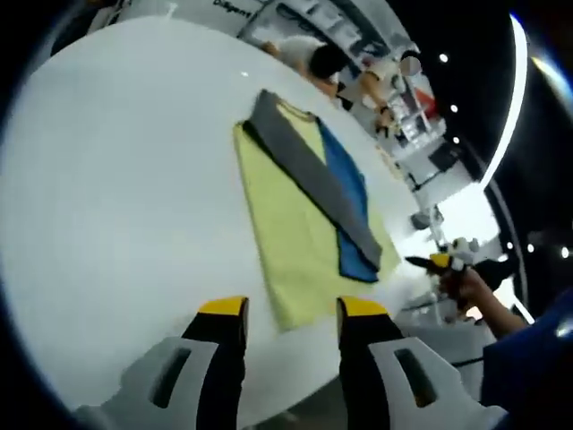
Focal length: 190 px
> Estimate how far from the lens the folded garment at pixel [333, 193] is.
313 mm
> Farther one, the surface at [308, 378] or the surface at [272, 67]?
The surface at [272, 67]
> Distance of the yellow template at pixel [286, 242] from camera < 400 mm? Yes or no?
Yes
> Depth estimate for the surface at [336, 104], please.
984 mm
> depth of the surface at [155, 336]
76 mm
